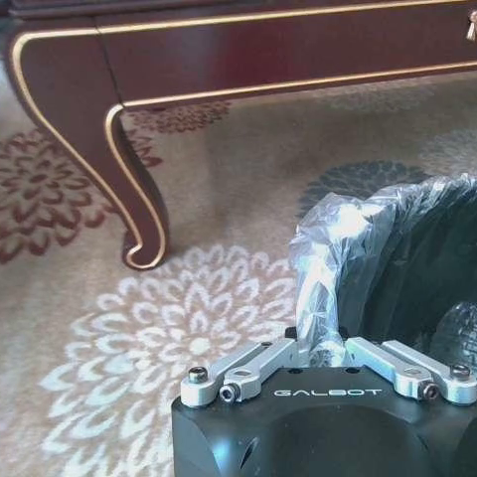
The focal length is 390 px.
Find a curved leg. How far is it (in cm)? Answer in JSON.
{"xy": [58, 67], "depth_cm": 48.4}
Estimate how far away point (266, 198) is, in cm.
89.7
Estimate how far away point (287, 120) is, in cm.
116.9
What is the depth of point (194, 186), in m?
0.935
